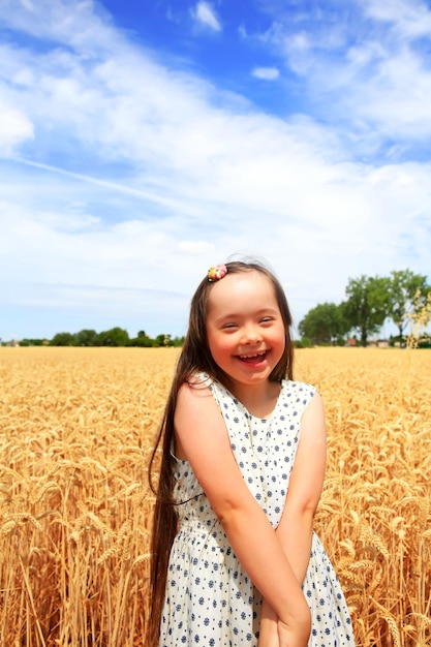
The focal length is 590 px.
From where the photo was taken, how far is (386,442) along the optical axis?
511 cm

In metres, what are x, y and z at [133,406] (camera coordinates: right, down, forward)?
(-0.95, 0.96, 6.80)

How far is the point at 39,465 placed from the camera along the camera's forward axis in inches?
159

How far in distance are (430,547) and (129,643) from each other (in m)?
1.62

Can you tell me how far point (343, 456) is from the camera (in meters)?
4.31

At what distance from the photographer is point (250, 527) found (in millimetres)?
1761

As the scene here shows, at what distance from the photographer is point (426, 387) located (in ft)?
36.7

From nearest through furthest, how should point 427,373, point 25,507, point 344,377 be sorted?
point 25,507, point 344,377, point 427,373

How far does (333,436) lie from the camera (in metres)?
5.32

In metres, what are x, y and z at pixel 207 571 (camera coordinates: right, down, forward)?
(-0.03, 0.80, 1.91)

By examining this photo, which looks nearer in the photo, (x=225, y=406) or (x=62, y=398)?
(x=225, y=406)

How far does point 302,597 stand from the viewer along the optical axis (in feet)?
5.67

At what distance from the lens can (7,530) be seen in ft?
8.54

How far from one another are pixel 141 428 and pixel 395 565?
3260mm

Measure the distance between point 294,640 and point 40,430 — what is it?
185 inches

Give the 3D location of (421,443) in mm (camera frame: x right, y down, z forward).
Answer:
(1780, 1042, 5078)

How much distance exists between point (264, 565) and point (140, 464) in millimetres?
2879

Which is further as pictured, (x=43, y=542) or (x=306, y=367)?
(x=306, y=367)

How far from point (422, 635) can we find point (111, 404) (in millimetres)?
5364

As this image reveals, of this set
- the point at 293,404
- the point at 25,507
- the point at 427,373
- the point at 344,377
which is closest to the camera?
the point at 293,404

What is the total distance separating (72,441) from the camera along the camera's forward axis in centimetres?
530

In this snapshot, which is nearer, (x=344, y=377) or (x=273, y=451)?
(x=273, y=451)

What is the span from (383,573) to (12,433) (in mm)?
3737
